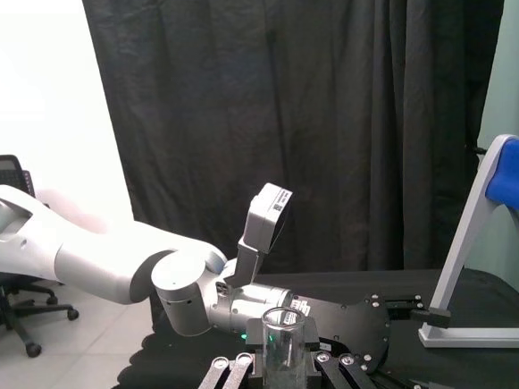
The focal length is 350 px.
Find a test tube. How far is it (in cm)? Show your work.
Location: (283, 324)
Endpoints: (263, 353), (305, 353)
Size in pixels = 305 - 263 = 42 px
Real size ≈ 1.7 cm
Depth = focal length · real size / size in pixels = 350 · 1.7 / 42 = 14.2 cm
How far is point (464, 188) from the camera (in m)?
0.790
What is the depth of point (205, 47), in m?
1.181
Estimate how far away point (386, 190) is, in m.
0.933
